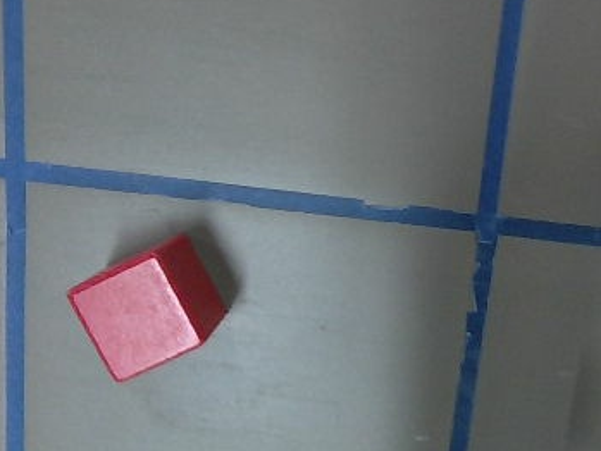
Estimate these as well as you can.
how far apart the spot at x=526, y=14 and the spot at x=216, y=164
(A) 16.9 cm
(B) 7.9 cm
A

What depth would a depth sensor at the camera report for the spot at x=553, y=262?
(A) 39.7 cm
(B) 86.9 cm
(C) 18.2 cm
A

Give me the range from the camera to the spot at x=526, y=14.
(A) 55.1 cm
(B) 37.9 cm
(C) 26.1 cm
B

